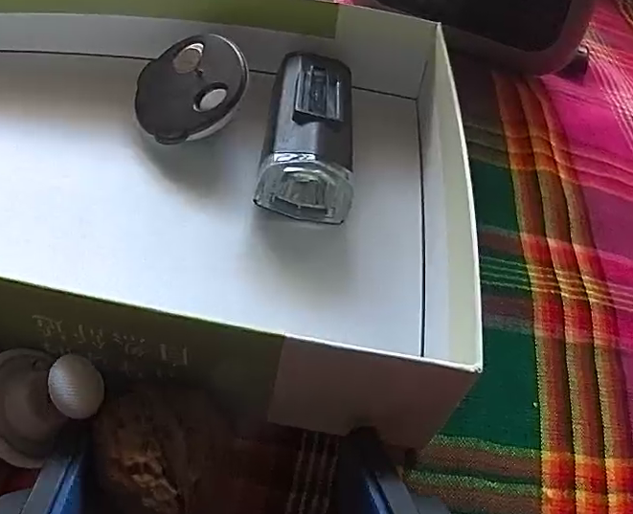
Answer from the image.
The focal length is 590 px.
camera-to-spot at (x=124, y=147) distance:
18.4 centimeters
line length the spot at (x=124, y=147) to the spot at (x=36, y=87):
5.6 centimeters
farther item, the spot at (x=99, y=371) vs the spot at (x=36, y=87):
The spot at (x=36, y=87)
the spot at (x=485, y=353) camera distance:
15.2 centimeters
